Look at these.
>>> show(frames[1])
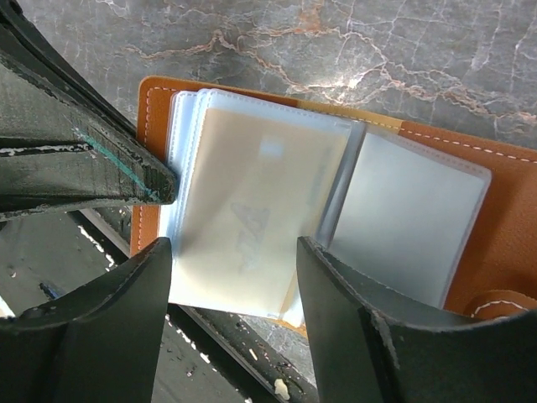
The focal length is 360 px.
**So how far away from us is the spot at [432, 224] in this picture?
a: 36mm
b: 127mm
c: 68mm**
b

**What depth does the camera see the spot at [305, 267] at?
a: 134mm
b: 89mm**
a

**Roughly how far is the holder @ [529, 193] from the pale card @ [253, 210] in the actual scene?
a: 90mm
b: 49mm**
a

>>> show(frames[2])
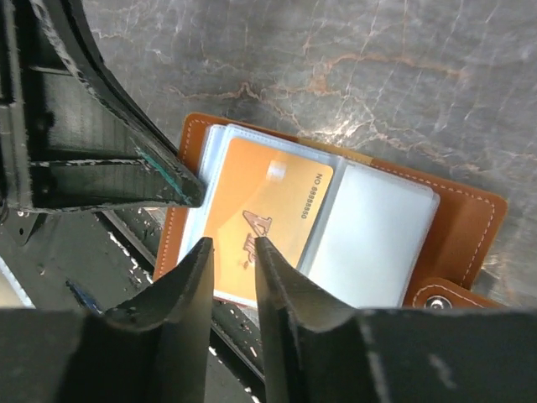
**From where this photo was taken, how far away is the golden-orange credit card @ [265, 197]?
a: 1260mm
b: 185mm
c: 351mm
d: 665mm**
b

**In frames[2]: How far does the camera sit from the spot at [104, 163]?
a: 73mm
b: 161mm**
b

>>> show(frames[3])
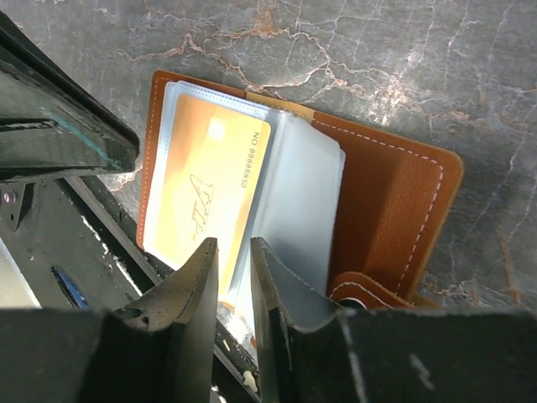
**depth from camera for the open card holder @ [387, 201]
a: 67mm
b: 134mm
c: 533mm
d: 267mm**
b

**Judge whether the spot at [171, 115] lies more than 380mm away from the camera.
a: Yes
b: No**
b

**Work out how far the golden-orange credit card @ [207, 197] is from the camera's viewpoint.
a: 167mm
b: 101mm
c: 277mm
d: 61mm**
a

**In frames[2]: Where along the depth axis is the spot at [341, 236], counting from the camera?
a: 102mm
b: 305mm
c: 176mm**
c

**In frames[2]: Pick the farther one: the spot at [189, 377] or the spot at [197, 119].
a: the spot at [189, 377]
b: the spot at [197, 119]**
b

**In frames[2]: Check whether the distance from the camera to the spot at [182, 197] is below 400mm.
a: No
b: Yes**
b

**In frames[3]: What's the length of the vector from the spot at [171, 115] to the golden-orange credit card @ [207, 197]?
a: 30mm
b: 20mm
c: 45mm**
c

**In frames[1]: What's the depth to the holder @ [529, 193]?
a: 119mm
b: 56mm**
a

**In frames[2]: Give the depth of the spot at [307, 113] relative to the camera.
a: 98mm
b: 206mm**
b

